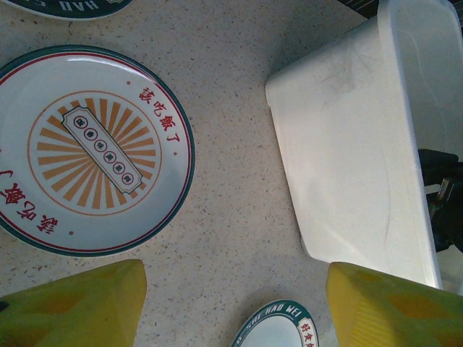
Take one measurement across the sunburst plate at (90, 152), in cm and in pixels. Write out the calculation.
Actual size: about 17.8 cm
Edge pixels: (97, 48), (97, 255)
Size in the image = 255 - 48 = 207 px
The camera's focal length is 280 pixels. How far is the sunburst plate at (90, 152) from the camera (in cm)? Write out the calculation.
Distance from the camera = focal length * actual size / size in the image = 280 * 17.8 / 207 = 24.1 cm
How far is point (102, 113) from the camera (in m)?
0.253
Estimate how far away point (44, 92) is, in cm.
22.4
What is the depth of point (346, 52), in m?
0.279
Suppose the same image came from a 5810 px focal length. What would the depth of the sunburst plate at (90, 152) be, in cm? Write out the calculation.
Distance from the camera = focal length * actual size / size in the image = 5810 * 17.8 / 207 = 499.6 cm
